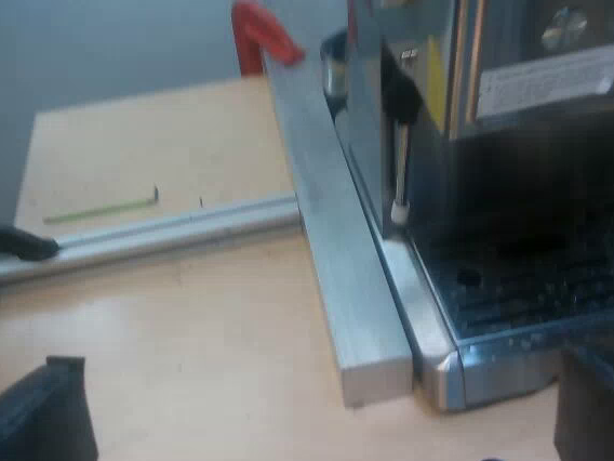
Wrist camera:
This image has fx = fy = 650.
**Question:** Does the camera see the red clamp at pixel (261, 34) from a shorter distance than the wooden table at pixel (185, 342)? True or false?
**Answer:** False

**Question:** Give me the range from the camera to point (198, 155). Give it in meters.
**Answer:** The depth is 0.701 meters.

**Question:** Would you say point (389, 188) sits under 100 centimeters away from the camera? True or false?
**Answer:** True

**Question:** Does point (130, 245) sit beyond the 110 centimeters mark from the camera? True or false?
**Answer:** False

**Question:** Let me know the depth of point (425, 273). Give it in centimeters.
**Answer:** 49.0 centimeters from the camera.

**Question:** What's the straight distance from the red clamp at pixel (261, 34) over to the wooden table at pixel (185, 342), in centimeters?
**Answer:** That's roughly 37.5 centimeters.

